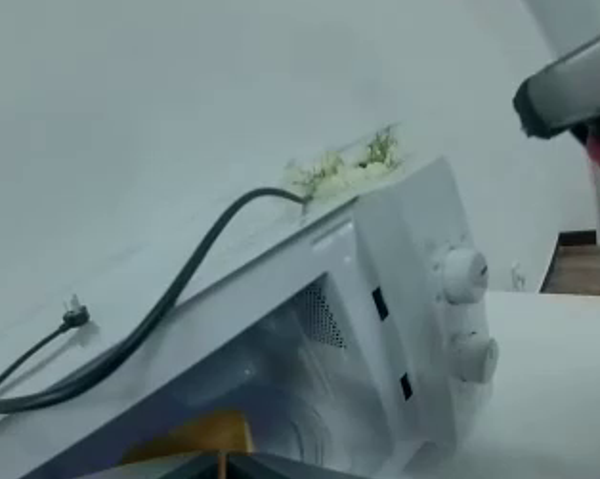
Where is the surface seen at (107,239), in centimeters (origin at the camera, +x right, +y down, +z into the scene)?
(-28.8, -1.1, 38.0)

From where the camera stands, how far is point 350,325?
197mm

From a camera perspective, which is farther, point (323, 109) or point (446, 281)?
point (323, 109)

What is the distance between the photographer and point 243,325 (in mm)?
152

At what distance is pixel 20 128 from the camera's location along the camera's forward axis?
326 millimetres

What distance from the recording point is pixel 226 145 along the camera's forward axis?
1.703ft

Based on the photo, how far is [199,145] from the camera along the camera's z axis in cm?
49.0

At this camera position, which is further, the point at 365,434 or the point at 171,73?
the point at 171,73

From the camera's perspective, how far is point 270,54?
0.615m

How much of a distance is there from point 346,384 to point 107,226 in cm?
39.8

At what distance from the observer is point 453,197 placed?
229mm

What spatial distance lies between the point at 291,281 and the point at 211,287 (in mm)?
51

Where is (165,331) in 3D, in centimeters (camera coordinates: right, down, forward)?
(-6.6, 4.4, 12.7)

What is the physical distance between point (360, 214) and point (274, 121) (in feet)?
1.489

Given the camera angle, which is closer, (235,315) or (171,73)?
(235,315)

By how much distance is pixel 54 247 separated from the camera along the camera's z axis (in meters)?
0.333

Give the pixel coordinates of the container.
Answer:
(193, 439)

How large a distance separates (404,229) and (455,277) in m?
0.050
